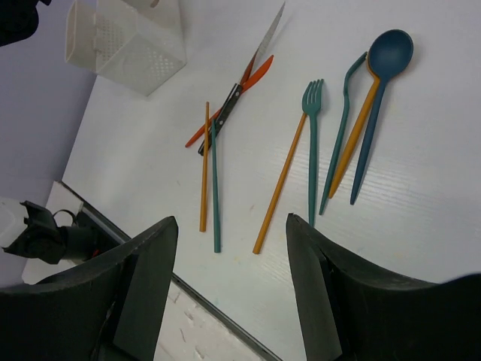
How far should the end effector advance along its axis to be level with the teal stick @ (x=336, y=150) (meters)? 0.146
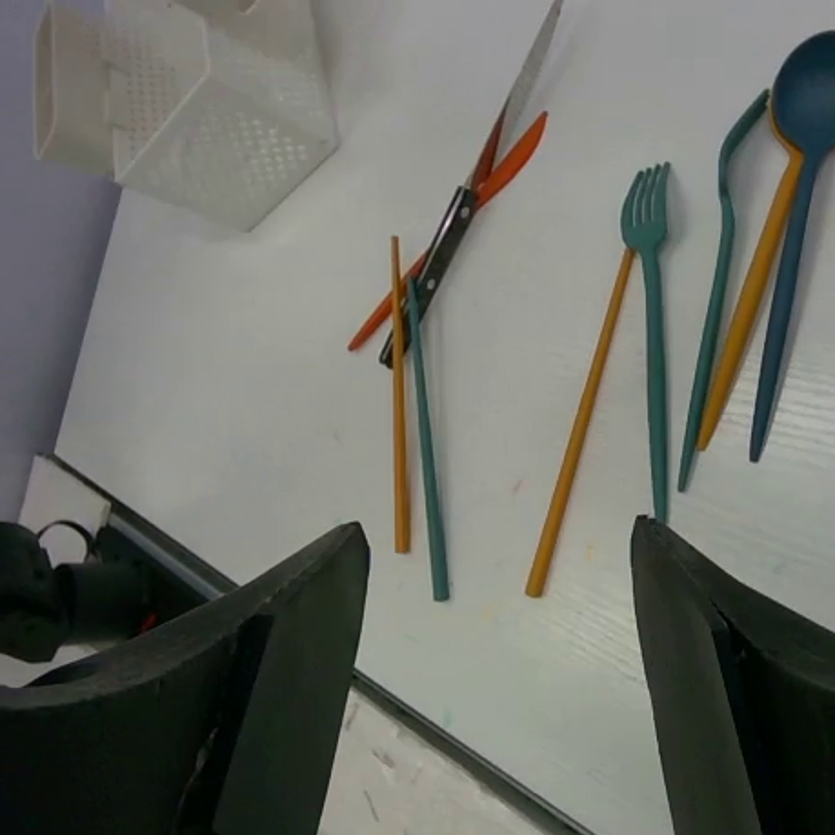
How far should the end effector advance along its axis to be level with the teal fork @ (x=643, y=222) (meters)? 0.212
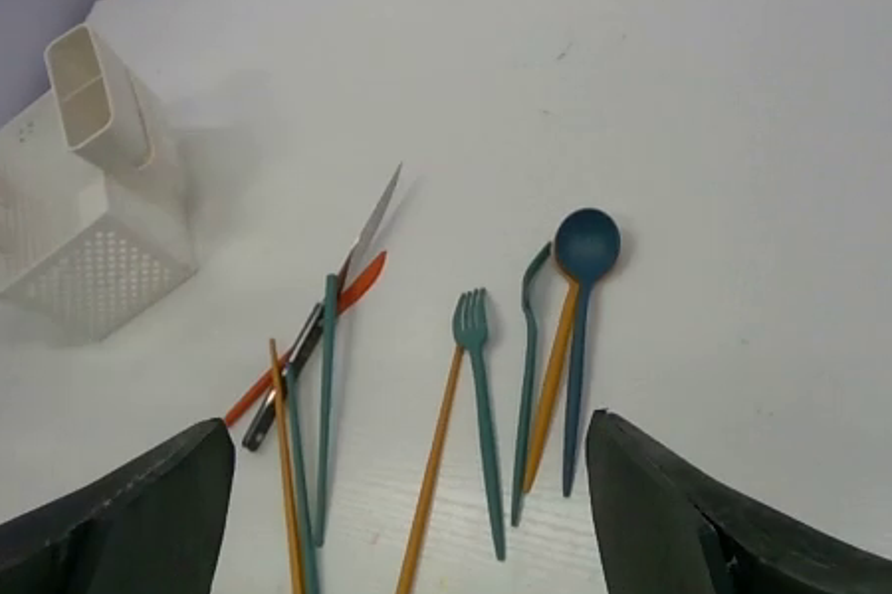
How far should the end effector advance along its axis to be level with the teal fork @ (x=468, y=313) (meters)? 0.250
